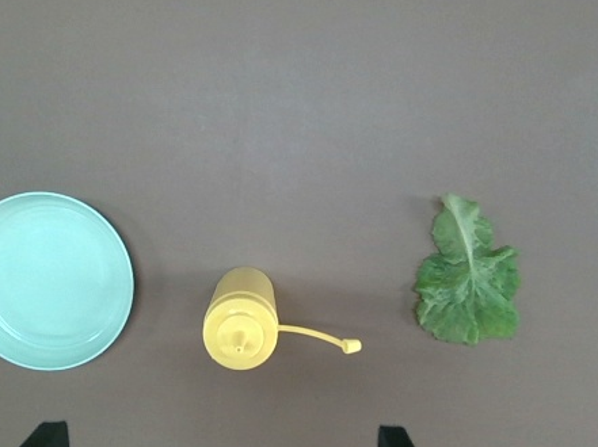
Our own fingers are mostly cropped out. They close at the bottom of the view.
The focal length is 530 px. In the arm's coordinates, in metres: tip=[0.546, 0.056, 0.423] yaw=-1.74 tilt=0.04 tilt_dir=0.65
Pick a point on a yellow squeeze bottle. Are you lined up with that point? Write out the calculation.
Yellow squeeze bottle: at (239, 318)
Spot straight below the gripper: (262, 267)
Offset right in the picture: about -0.015 m
Offset up in the picture: about -0.021 m
Picture right, in the arm's axes = (cos(yaw), sin(yaw)) = (cos(-1.74), sin(-1.74)) = (-0.168, -0.986)
Picture up, in the arm's axes = (-sin(yaw), cos(yaw)) = (0.986, -0.168)
Move = offset right * picture right + offset up * picture up = -0.015 * (-0.168, -0.986) + (-0.021) * (0.986, -0.168) = (-0.018, 0.018) m
Goal = tip + move = (0.546, 0.056) + (-0.018, 0.018) = (0.528, 0.074) m
Distance to move = sqrt((-0.018)^2 + 0.018^2) = 0.025 m
Lined up (within 0.02 m)? 0.025 >= 0.02, so no
